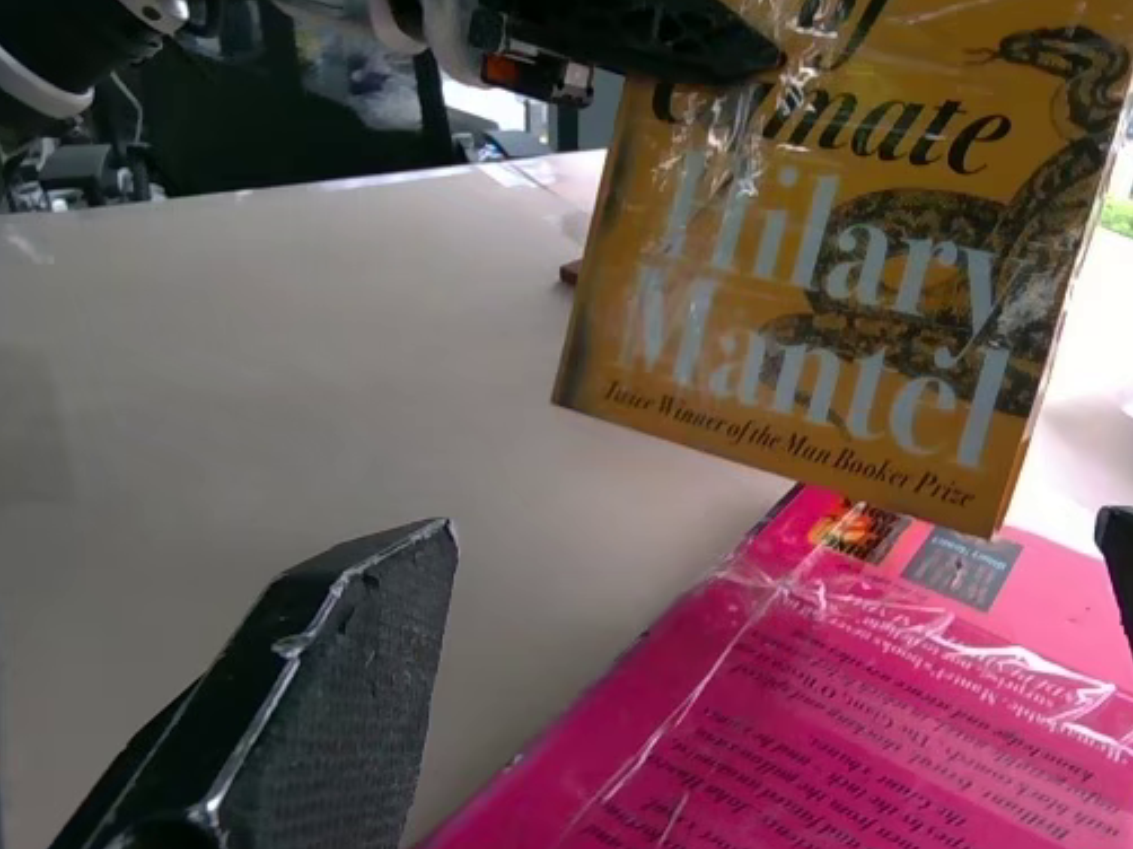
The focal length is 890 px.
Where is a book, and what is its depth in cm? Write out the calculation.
Location: (836, 242)
Edges: (626, 88), (1092, 223)
Size in pixels = sqrt((1092 - 626)**2 + (223 - 88)**2) = 485 px
Physical size ~ 14.7 cm
Depth = focal length * physical size / size in pixels = 890 * 14.7 / 485 = 27.0 cm
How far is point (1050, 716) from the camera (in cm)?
24.7
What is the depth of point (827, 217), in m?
0.267
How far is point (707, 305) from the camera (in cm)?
28.5
